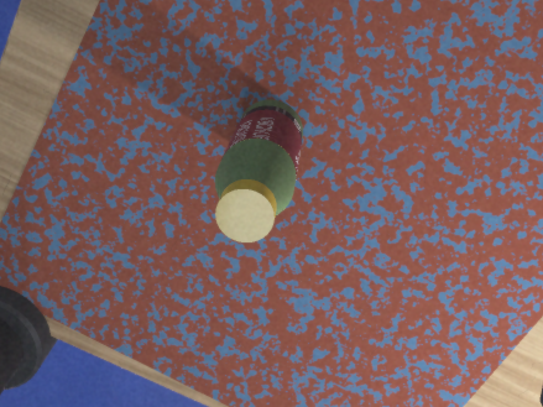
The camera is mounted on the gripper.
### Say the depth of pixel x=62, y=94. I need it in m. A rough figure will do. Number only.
0.47

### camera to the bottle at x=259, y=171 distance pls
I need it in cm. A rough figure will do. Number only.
35

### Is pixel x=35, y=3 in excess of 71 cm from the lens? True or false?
False.

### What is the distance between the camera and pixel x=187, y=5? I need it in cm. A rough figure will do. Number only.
44

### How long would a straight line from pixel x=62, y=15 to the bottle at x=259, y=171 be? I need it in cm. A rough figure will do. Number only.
19

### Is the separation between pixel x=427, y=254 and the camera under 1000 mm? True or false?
True.

